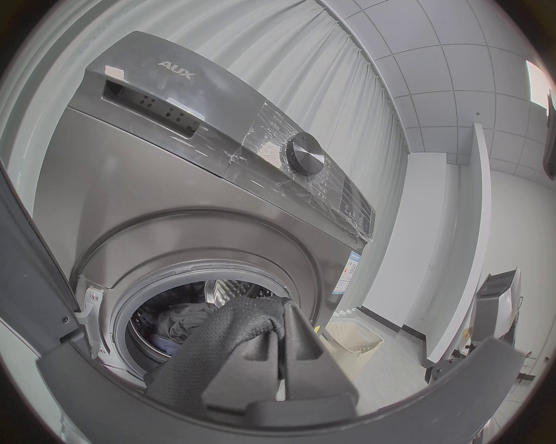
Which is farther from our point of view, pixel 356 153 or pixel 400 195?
pixel 400 195

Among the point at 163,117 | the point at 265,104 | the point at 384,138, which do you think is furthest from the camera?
the point at 384,138

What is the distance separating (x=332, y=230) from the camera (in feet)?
0.896

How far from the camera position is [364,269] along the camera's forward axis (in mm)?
1734

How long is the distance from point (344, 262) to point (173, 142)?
1.219ft

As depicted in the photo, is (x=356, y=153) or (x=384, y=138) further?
(x=384, y=138)

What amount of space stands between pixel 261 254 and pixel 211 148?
0.153 metres

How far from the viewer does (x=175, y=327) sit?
0.291 meters

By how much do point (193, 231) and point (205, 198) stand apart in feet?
0.141

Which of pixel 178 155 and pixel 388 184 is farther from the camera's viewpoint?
pixel 388 184

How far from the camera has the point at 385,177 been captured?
1610 mm

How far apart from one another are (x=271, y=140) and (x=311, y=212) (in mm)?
121

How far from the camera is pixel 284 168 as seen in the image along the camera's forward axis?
0.186 metres

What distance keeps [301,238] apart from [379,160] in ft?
5.829

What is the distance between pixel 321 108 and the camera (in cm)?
89.0

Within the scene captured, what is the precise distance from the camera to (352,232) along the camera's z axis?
31.1 cm

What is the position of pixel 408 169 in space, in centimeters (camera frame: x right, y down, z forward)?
(233.4, -94.5, 212.2)

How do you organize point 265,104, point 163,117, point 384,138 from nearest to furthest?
1. point 163,117
2. point 265,104
3. point 384,138

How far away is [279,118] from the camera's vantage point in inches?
7.12

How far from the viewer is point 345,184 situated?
279mm

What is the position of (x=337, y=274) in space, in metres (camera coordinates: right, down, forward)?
(0.137, 0.120, 0.325)

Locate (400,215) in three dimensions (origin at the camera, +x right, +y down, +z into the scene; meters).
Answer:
(1.967, -0.095, 2.045)

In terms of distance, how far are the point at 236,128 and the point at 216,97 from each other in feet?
0.141
